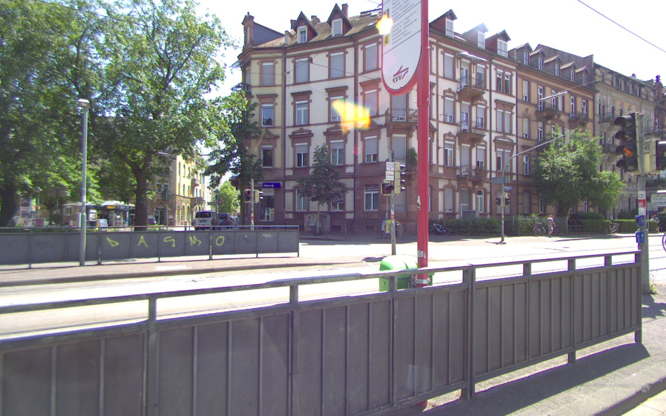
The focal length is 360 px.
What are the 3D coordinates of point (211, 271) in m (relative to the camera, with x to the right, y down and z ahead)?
(-3.04, 1.53, 9.12)

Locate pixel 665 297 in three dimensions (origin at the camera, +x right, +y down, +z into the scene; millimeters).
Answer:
(5793, 1492, 6221)

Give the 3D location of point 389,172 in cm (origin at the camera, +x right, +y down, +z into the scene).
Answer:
(210, -125, 1330)

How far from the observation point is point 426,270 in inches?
367

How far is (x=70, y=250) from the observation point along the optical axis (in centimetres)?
944

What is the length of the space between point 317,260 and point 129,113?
1225 centimetres

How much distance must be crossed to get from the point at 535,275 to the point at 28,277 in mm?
11231

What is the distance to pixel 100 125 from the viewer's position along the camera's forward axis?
16.3 m

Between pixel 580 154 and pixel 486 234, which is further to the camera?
pixel 580 154

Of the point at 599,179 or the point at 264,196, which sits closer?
the point at 599,179

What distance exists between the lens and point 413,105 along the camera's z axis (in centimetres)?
257

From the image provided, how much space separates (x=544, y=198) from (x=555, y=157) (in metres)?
3.54

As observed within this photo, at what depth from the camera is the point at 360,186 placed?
29413 millimetres

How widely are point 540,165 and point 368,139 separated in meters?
15.6

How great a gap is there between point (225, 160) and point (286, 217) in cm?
744

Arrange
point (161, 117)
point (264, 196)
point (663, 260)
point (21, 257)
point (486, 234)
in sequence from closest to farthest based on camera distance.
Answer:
1. point (21, 257)
2. point (663, 260)
3. point (161, 117)
4. point (486, 234)
5. point (264, 196)

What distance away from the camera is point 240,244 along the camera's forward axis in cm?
1154

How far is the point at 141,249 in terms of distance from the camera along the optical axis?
10211mm

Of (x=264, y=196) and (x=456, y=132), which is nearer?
(x=456, y=132)

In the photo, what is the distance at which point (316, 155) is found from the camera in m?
26.7

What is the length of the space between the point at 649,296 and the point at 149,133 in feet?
54.9

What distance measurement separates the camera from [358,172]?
96.5 feet

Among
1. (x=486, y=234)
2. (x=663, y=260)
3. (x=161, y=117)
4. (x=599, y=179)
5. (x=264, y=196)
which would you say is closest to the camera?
(x=663, y=260)
